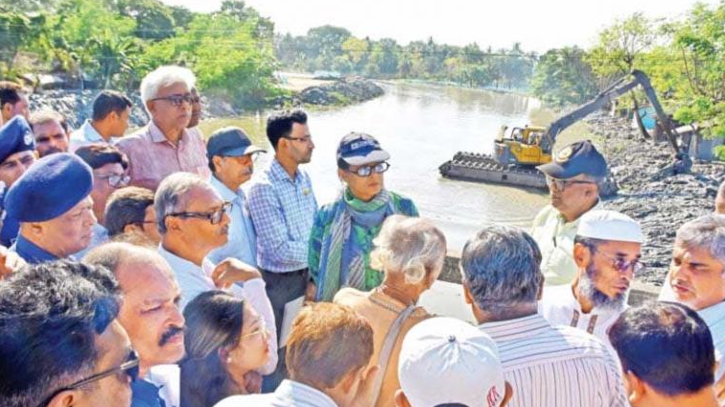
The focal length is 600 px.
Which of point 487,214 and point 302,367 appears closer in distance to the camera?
point 302,367

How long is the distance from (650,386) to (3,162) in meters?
2.81

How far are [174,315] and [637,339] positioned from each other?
136 cm

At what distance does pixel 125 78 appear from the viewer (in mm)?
34314

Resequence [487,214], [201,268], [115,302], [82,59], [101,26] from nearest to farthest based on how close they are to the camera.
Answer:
[115,302], [201,268], [487,214], [82,59], [101,26]

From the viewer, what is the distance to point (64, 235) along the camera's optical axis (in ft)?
7.27

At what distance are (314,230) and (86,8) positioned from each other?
4403 centimetres

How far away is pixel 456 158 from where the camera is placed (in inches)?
971

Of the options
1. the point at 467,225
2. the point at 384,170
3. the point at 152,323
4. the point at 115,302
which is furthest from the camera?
the point at 467,225

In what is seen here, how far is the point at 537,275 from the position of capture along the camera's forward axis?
6.39ft

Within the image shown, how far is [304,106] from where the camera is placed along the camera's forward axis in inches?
2082

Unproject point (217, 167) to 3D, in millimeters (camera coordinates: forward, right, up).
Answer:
(3243, -786, 195)

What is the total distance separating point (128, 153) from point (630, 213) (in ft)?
54.9

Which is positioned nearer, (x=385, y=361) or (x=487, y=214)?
(x=385, y=361)

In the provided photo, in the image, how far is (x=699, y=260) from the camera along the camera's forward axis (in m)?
2.28

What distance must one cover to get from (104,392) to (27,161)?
193 centimetres

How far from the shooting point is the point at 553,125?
21848 mm

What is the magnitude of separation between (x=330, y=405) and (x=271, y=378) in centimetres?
151

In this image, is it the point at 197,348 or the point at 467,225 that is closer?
the point at 197,348

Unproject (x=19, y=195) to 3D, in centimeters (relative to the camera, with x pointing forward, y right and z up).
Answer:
(213, -122, 3)

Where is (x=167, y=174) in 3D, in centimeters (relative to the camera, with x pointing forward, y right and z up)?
(349, -114, 17)

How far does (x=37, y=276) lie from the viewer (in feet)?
4.49

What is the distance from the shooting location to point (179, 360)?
78.5 inches
